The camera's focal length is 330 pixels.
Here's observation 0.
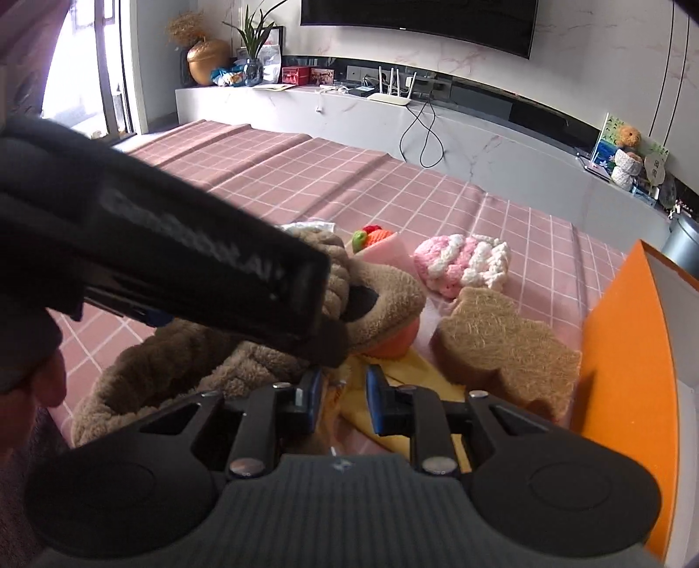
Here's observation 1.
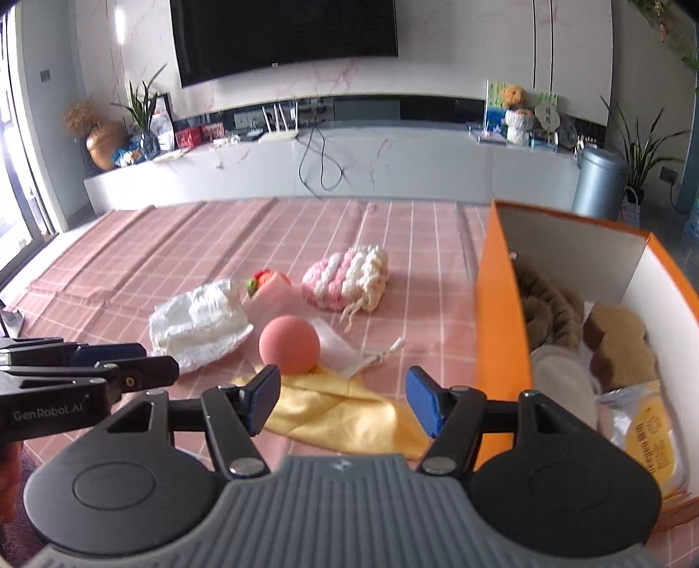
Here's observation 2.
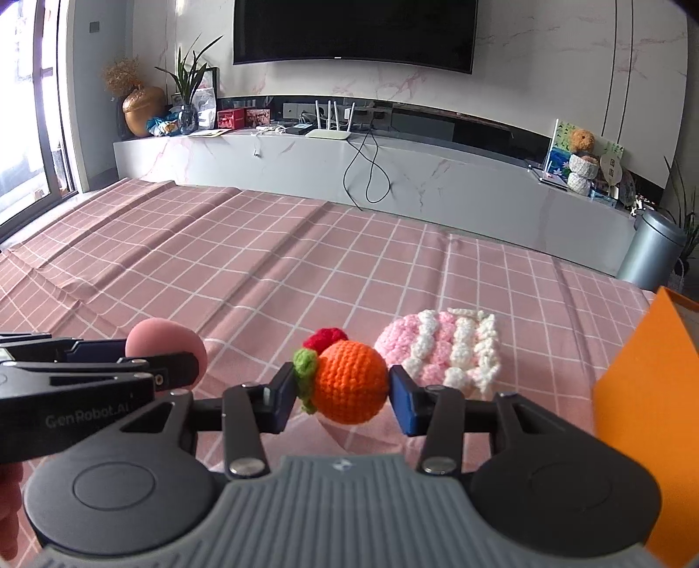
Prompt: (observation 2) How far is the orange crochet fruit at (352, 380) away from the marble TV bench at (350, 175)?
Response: The distance separating the orange crochet fruit at (352, 380) and the marble TV bench at (350, 175) is roughly 138.6 cm.

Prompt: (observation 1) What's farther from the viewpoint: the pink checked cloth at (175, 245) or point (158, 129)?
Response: Out of the pink checked cloth at (175, 245) and point (158, 129), the one further from the camera is point (158, 129).

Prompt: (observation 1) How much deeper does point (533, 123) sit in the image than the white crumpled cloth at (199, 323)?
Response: From the viewpoint, point (533, 123) is farther than the white crumpled cloth at (199, 323) by approximately 90.4 cm.

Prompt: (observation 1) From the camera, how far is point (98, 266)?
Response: The picture puts point (98, 266) at a depth of 49.2 cm.

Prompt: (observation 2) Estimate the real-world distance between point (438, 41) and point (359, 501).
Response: In the real scene, point (438, 41) and point (359, 501) are separated by 152.9 cm, point to point.

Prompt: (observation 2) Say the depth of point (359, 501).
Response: Point (359, 501) is at a depth of 4.6 cm.

